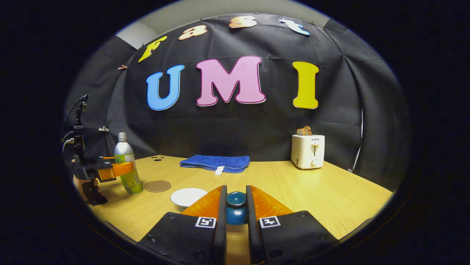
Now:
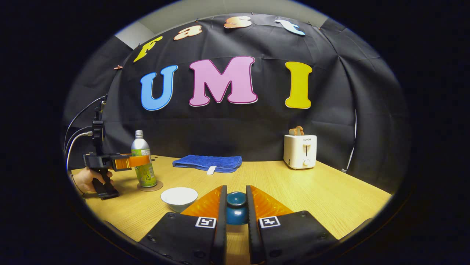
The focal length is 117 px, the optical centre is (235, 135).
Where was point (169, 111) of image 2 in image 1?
[176, 111]
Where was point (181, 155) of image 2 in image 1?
[189, 155]
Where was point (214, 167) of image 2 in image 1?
[222, 167]
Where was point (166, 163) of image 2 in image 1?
[174, 164]
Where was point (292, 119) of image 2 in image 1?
[299, 118]
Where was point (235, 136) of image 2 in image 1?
[243, 136]
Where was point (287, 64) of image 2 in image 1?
[294, 64]
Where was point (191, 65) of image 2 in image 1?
[198, 65]
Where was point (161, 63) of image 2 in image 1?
[166, 62]
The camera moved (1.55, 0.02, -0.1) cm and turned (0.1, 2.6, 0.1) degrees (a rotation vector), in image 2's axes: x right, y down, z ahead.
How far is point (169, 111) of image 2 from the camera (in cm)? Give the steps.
Same point in image 1: (176, 111)
Lens distortion: too large to triangulate
Depth by eye ≈ 65.0 cm
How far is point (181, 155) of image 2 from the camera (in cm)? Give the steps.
Same point in image 1: (189, 155)
Lens distortion: too large to triangulate
Depth by eye ≈ 71.5 cm
